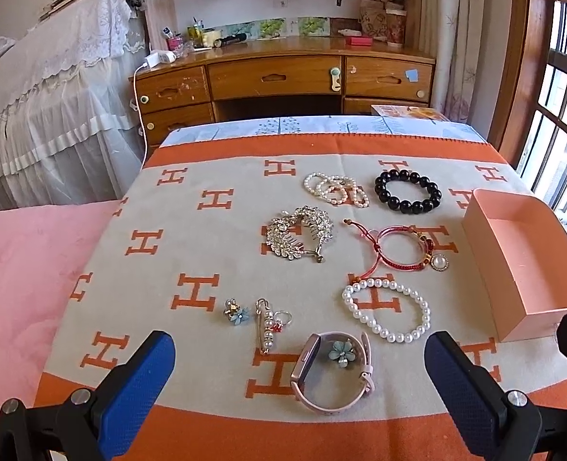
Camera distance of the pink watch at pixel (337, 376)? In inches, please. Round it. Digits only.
8
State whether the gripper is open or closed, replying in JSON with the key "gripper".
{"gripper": "open"}
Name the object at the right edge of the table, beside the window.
An open pink box
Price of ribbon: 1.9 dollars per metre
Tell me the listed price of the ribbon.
The ribbon costs 1.9 dollars per metre.
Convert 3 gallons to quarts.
12 quarts
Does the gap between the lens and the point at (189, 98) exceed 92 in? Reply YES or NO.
NO.
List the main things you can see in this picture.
Bracelets, earrings, brooches, watch, pink box, patterned tablecloth, wooden desk
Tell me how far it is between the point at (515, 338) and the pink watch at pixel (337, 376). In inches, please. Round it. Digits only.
7
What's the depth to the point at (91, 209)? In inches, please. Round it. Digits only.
26
